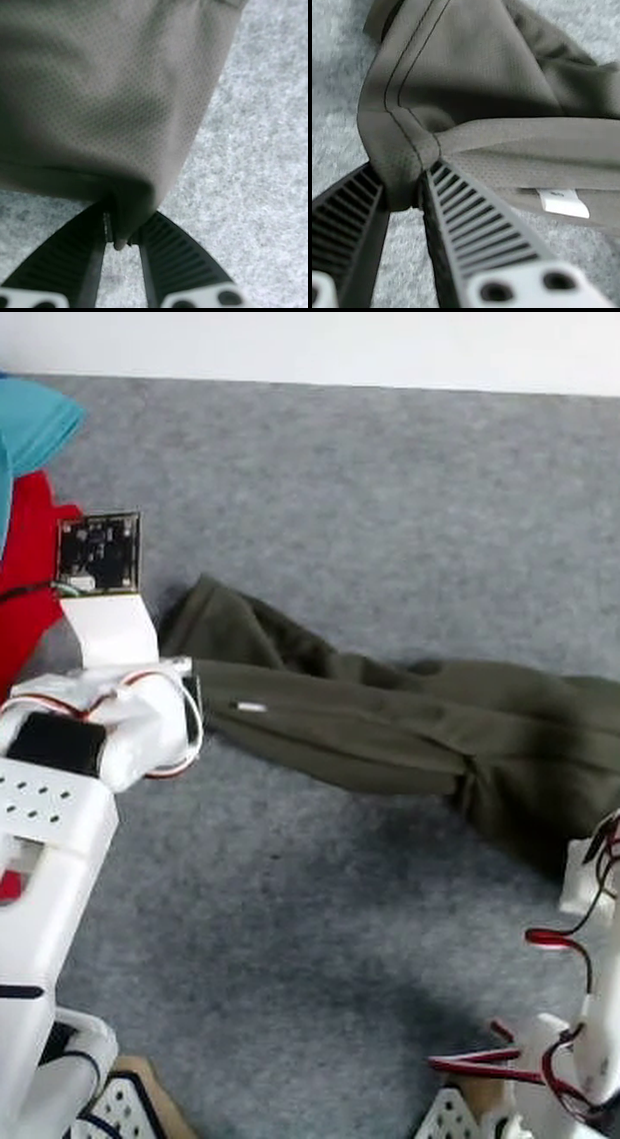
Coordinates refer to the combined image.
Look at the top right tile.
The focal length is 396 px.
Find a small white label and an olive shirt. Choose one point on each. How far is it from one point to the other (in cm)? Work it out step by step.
Small white label: pixel (563, 203), depth ≈ 18.2 cm
Olive shirt: pixel (494, 73), depth ≈ 19.0 cm
Gap in the image plane ≈ 6.7 cm
Depth gap = 19.0 - 18.2 = 0.8 cm
Straight-line distance = √(gap in the image plane² + depth gap²) = √(6.7² + 0.8²) = 6.7 cm
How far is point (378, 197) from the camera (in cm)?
10.8
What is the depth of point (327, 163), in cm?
19.0
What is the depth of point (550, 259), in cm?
7.9
